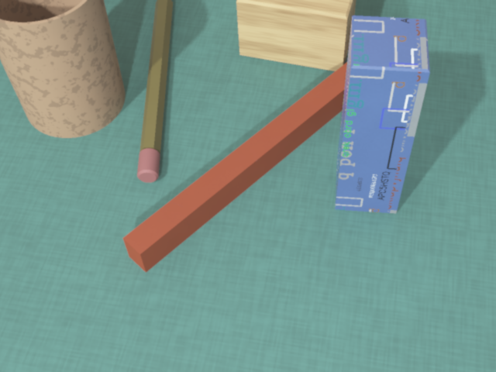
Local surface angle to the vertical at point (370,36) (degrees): 90
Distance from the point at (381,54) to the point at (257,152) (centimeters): 9
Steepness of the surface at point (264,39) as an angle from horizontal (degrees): 90
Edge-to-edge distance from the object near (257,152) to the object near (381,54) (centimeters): 2
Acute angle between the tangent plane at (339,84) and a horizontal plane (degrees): 0
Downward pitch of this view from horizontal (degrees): 54
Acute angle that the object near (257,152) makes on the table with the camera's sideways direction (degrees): 45
